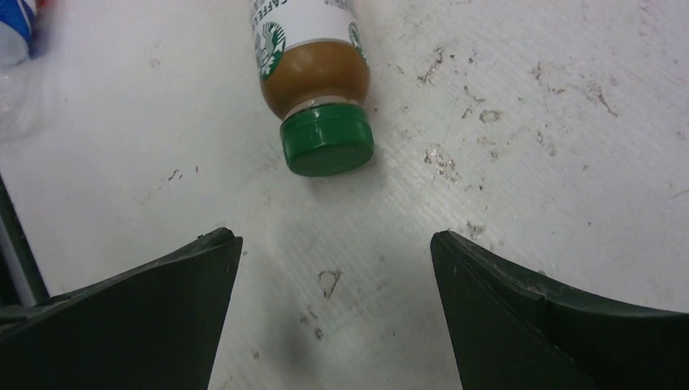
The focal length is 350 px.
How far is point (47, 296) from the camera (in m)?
0.216
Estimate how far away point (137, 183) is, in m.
0.216
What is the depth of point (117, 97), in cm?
23.6
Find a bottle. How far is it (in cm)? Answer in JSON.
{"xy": [314, 75], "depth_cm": 14.4}
